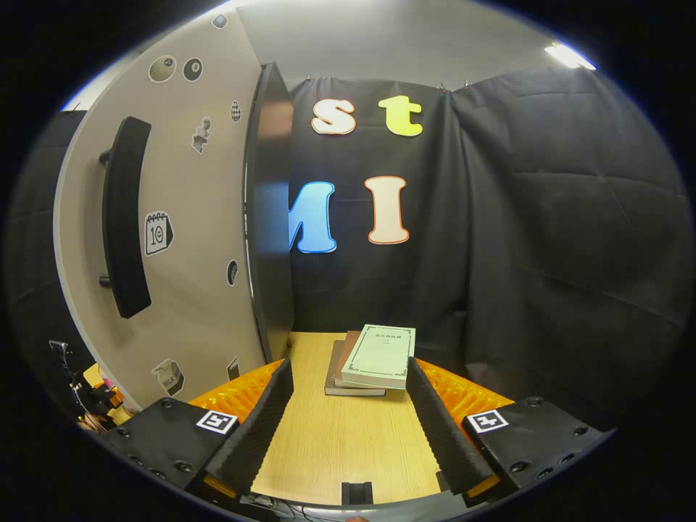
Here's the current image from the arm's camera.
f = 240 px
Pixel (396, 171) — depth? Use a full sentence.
As far as I can tell, pixel (396, 171) is 30.7 inches from the camera.
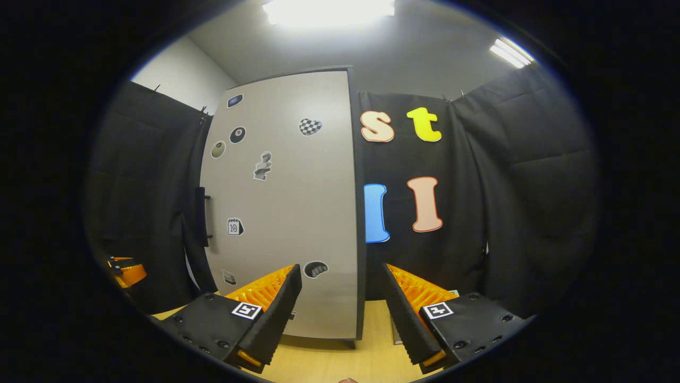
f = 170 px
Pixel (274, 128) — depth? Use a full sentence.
As far as I can tell, pixel (274, 128) is 12.6 inches from the camera.
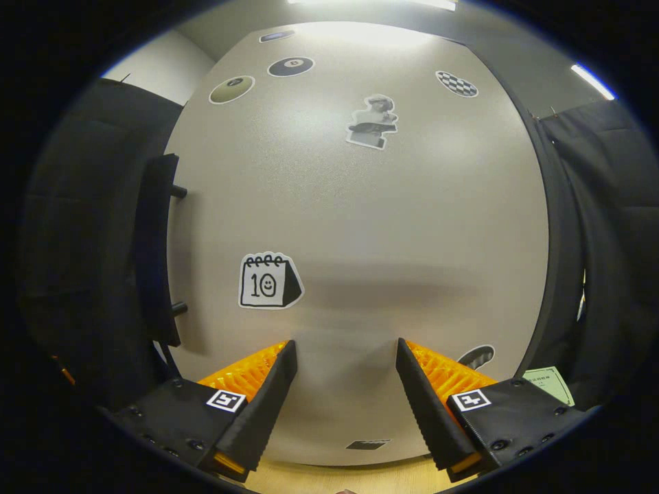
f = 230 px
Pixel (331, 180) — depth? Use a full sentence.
As far as I can tell, pixel (331, 180) is 5.6 inches from the camera.
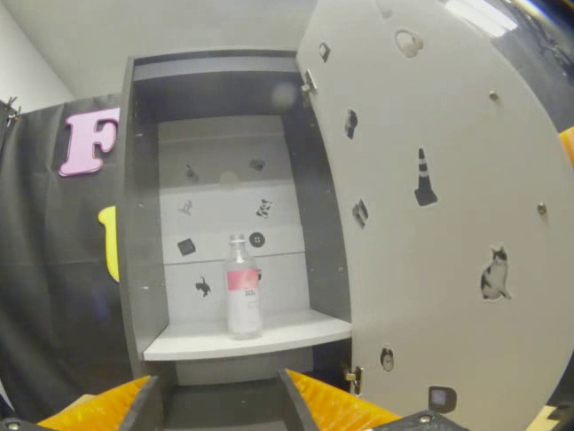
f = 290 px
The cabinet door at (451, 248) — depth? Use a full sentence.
As far as I can tell, the cabinet door at (451, 248) is 9.3 inches from the camera.
